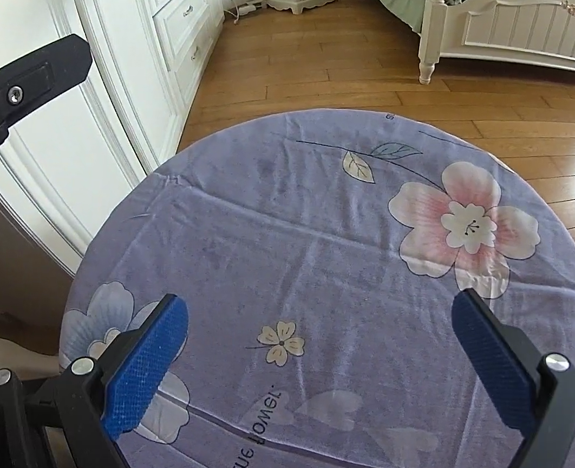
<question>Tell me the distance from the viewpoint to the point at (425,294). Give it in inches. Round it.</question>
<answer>Around 11 in</answer>
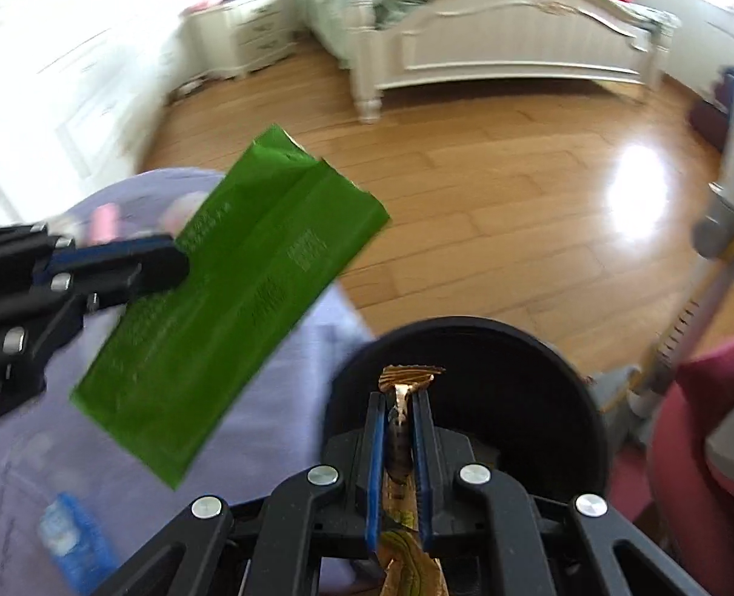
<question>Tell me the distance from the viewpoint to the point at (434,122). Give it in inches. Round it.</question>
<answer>Around 56 in</answer>
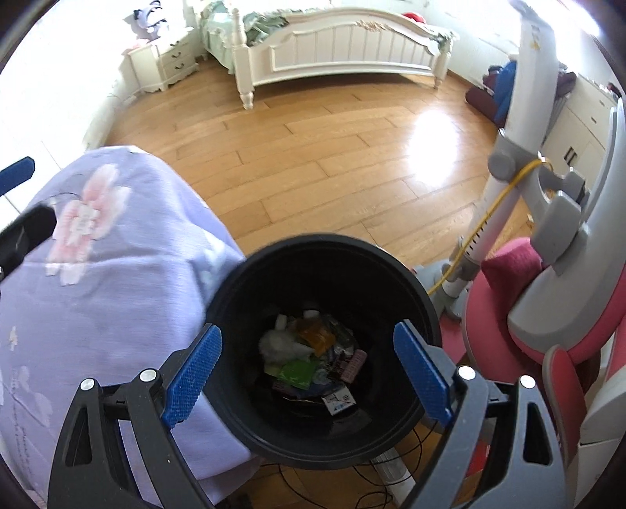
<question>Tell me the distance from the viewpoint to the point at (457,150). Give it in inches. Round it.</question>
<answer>Around 44 in</answer>
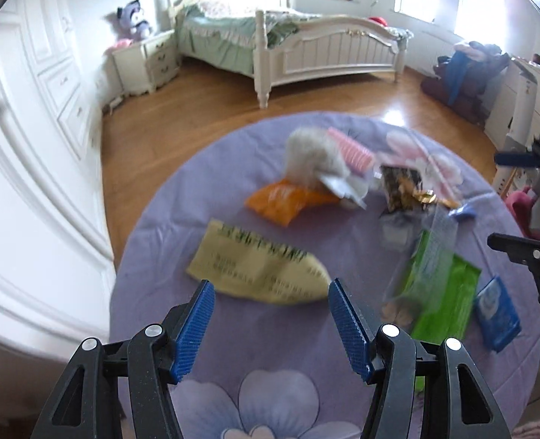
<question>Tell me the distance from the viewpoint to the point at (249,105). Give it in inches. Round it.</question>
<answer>Around 58 in</answer>
